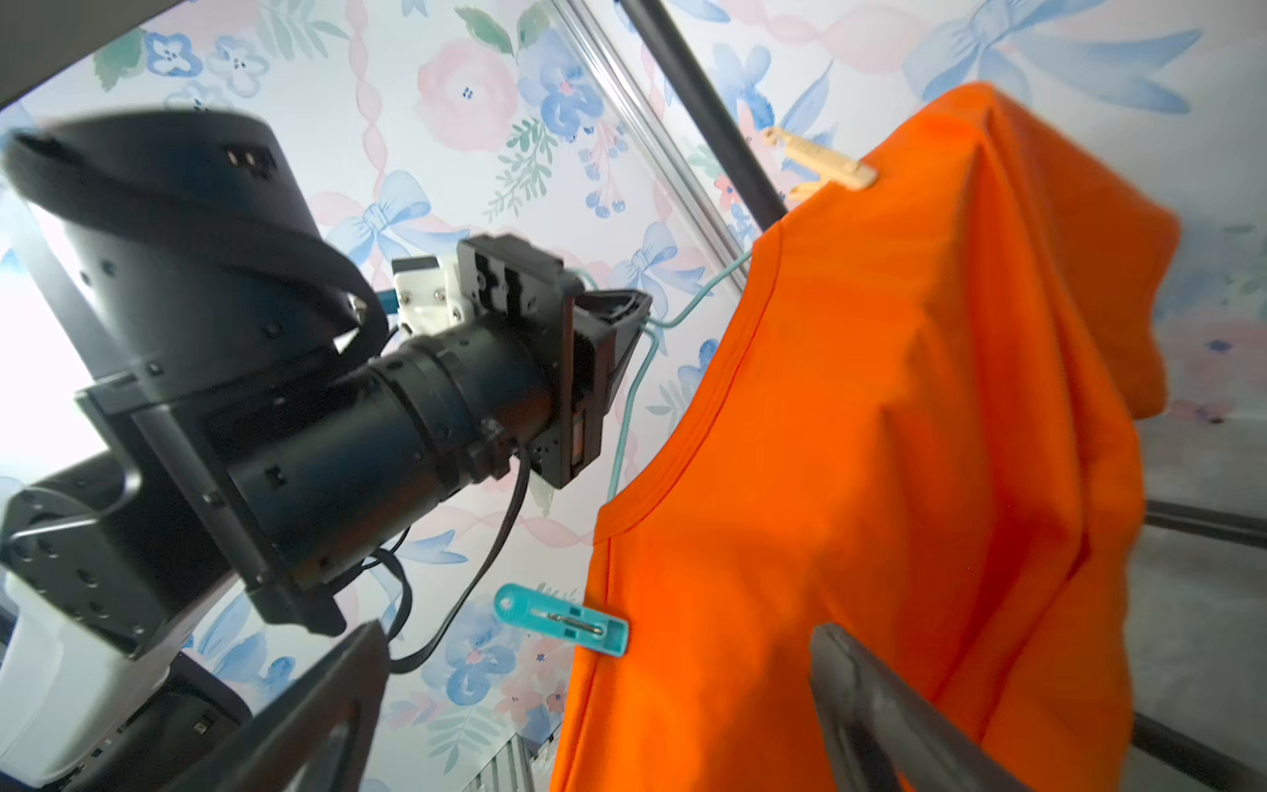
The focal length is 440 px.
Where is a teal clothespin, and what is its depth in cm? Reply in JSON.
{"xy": [561, 620], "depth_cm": 17.0}
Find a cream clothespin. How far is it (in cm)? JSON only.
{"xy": [818, 165], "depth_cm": 24.8}
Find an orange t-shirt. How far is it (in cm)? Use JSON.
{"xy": [891, 445], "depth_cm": 17.5}
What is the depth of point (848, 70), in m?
0.452
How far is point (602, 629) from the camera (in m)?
0.173
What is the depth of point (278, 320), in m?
0.119
